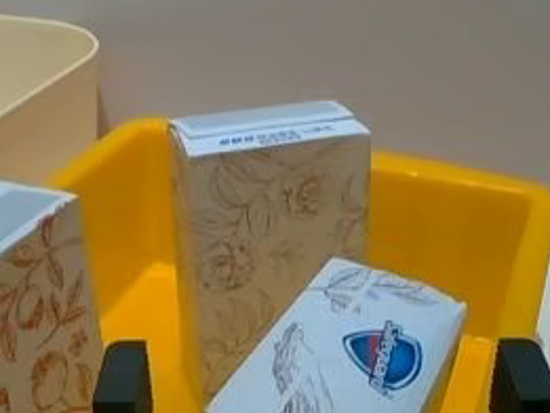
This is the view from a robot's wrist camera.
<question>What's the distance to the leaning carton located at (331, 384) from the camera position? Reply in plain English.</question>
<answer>The distance between the lens and the leaning carton located at (331, 384) is 6.2 in.</answer>
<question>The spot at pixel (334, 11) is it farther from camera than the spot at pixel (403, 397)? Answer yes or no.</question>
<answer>Yes.</answer>
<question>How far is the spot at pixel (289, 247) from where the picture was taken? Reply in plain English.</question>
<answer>The depth at the spot at pixel (289, 247) is 10.8 in.</answer>
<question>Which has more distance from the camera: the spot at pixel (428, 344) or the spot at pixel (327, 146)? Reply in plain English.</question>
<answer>Of the spot at pixel (327, 146) and the spot at pixel (428, 344), the one with the larger depth is the spot at pixel (327, 146).</answer>
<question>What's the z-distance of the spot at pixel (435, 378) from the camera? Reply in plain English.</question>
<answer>The depth at the spot at pixel (435, 378) is 6.5 in.</answer>
